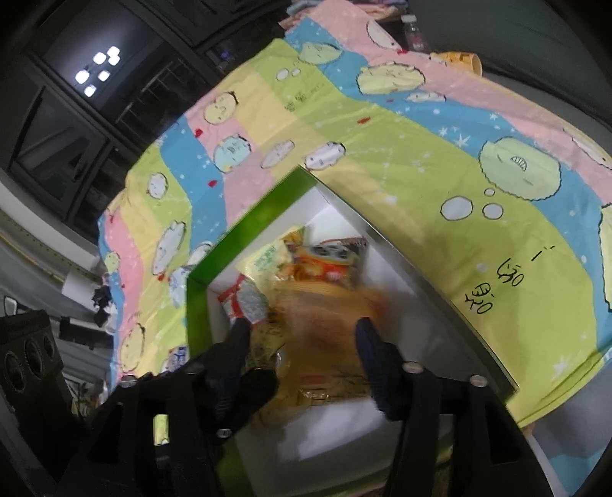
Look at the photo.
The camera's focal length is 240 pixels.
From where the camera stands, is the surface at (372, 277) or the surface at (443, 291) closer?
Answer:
surface at (443, 291)
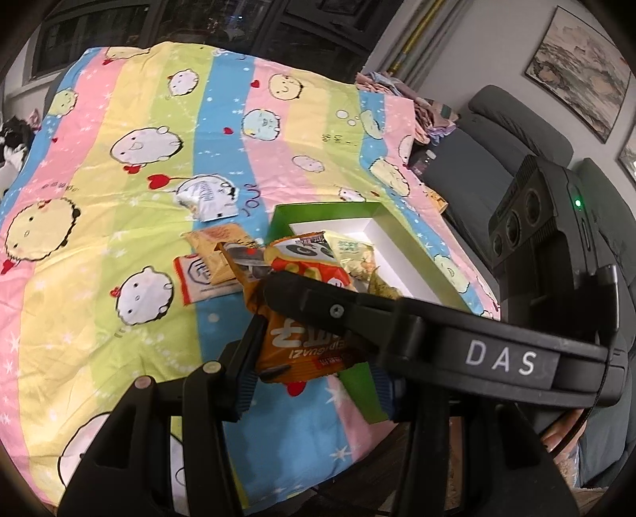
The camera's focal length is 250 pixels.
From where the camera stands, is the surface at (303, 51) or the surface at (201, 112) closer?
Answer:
surface at (201, 112)
